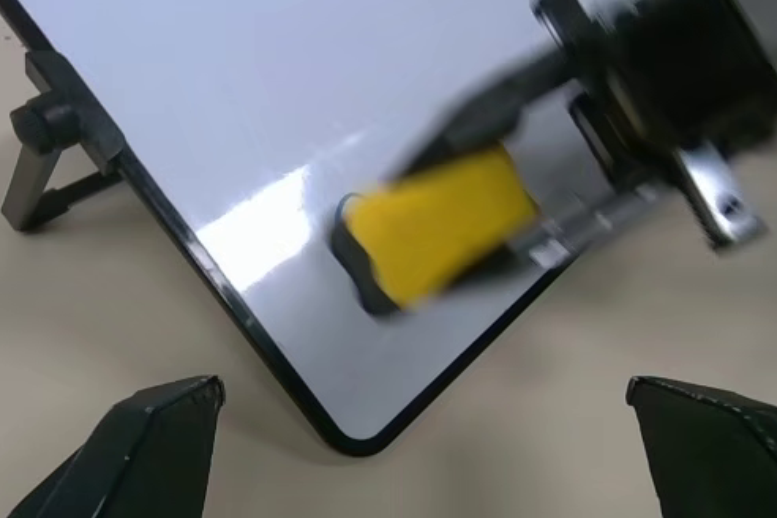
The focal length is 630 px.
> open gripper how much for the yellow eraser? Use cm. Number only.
3.2
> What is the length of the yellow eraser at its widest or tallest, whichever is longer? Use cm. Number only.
5.7
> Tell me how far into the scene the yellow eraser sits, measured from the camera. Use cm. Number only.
17.7
